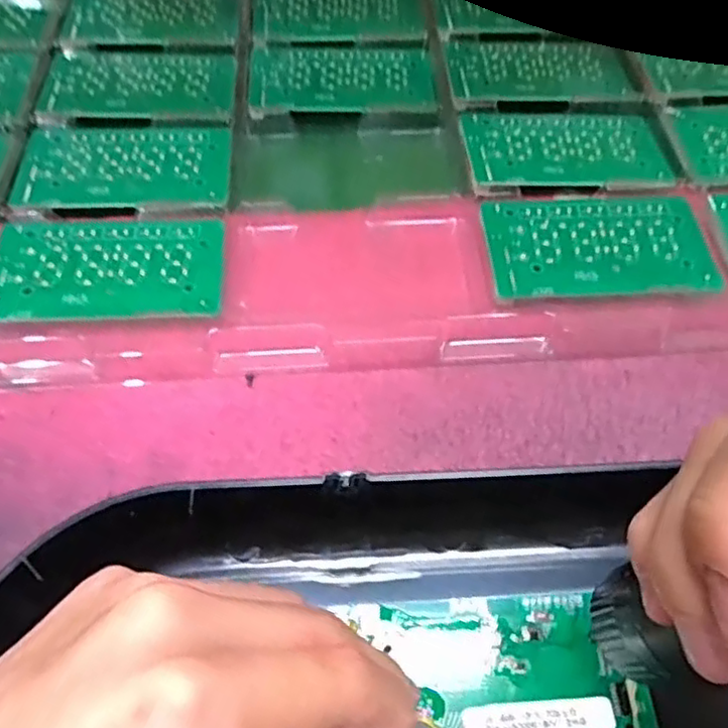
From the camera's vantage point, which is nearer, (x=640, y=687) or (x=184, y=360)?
(x=640, y=687)

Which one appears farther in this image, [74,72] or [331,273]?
[74,72]

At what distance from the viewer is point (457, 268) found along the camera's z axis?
0.32 m

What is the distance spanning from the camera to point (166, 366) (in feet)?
0.95

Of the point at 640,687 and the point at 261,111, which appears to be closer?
the point at 640,687

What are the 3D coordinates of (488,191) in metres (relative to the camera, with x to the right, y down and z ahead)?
(0.063, -0.088, 0.337)

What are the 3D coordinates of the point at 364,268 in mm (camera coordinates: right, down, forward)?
(0, -46, 319)

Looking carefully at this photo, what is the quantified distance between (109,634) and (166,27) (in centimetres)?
37.8

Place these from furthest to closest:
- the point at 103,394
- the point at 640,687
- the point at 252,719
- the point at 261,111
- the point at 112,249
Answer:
the point at 261,111
the point at 112,249
the point at 103,394
the point at 640,687
the point at 252,719

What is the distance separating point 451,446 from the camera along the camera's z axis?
277mm

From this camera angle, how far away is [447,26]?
16.27 inches

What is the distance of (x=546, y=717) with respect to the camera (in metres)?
0.22

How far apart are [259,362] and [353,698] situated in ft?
0.53

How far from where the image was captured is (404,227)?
33.4 cm

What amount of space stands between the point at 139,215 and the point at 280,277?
8.0 centimetres

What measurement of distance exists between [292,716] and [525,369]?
185mm

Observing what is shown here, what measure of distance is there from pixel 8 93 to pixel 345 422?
27.7 centimetres

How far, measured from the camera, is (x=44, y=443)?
0.904ft

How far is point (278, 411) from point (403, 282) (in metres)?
0.09

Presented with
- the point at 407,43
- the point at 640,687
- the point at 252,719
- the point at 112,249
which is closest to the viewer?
the point at 252,719

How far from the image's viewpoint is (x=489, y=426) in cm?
28.2

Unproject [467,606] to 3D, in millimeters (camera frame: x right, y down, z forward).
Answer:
(37, 86, 237)

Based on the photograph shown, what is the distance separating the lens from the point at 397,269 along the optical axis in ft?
1.05
